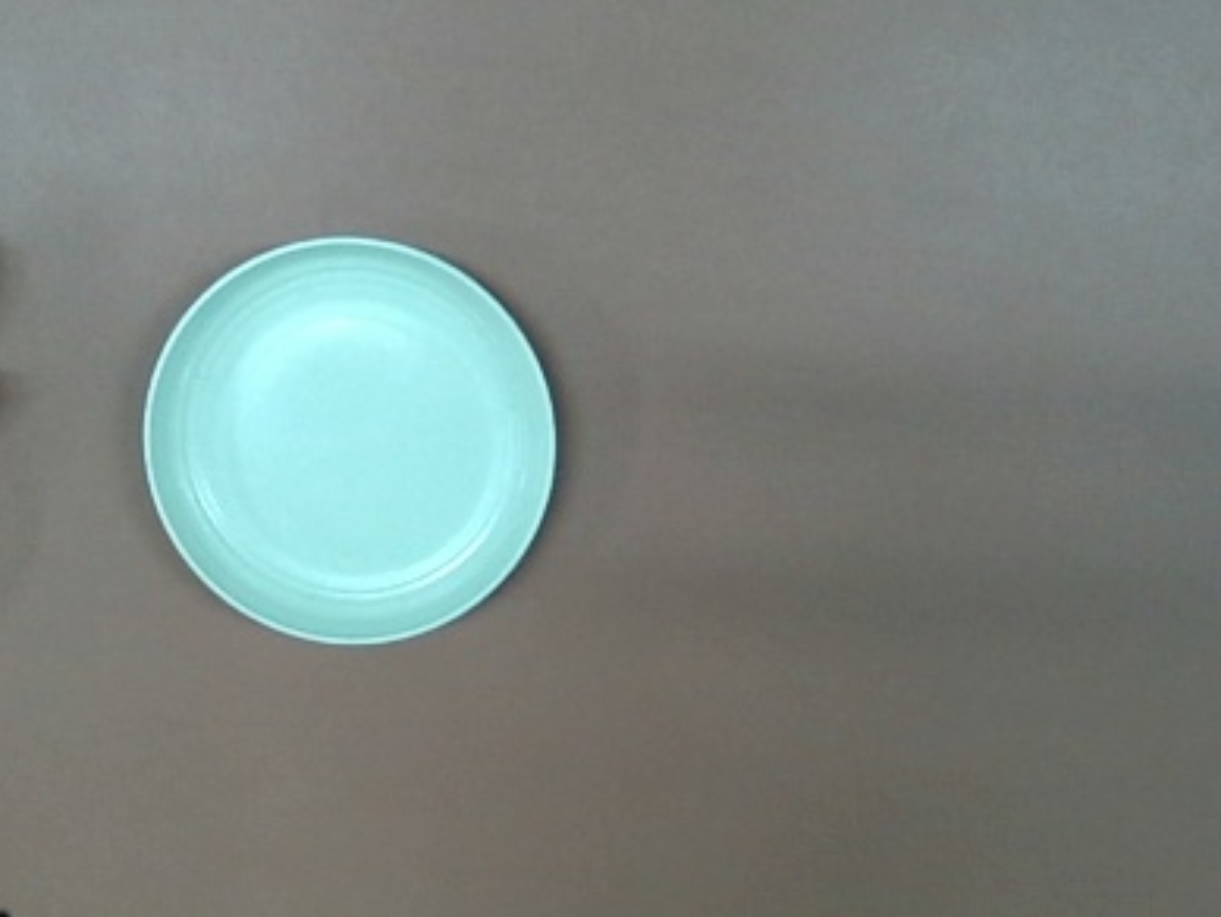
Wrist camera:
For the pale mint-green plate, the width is 20 centimeters.
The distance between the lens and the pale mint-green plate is 60 centimeters.
